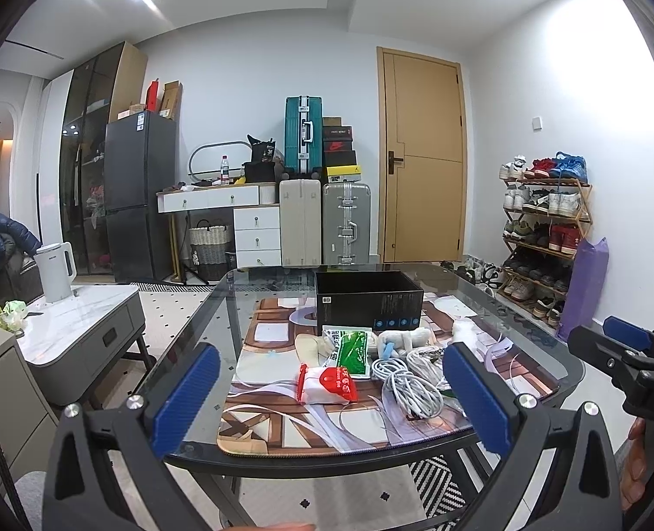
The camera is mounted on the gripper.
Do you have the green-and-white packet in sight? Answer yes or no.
Yes.
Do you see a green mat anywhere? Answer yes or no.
No.
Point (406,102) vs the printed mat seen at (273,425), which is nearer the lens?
The nearer one is the printed mat seen at (273,425).
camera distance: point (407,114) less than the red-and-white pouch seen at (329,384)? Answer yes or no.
No.
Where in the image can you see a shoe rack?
(546,233)
